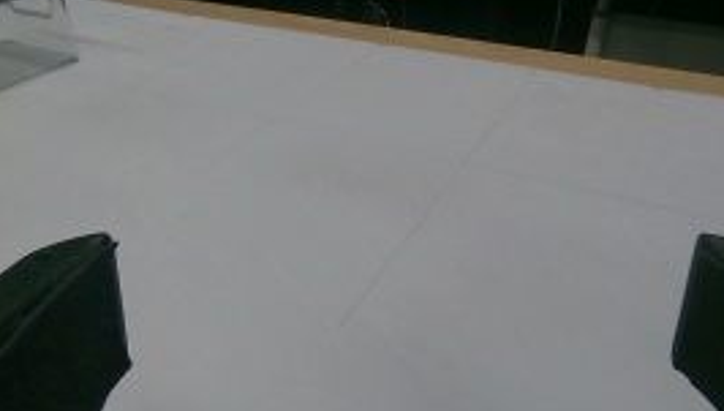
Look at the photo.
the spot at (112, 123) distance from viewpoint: 352 millimeters
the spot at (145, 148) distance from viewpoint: 326 millimeters
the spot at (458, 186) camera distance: 292 millimeters
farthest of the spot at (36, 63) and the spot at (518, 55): The spot at (518, 55)
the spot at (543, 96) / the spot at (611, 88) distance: 48 millimeters
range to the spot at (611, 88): 388 millimeters
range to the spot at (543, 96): 379 millimeters
